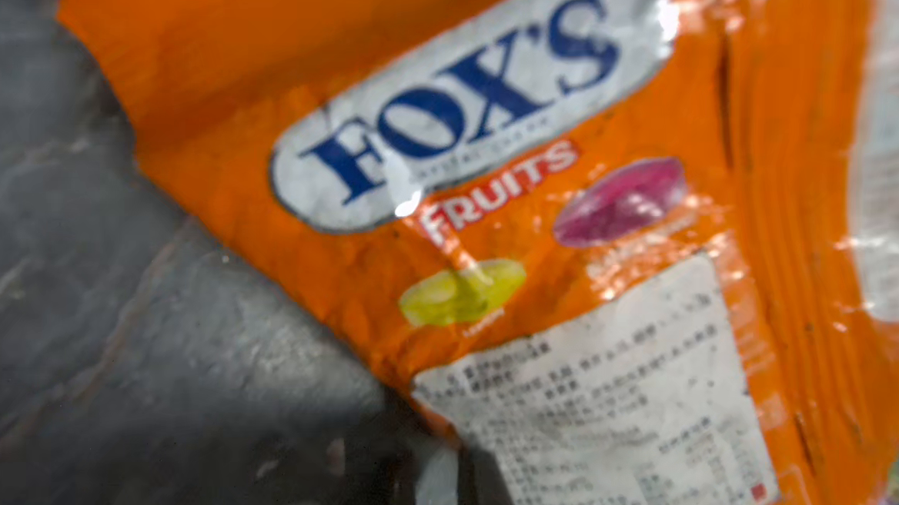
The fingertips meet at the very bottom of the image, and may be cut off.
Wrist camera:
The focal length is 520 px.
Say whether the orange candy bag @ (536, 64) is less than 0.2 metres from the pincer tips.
Yes.
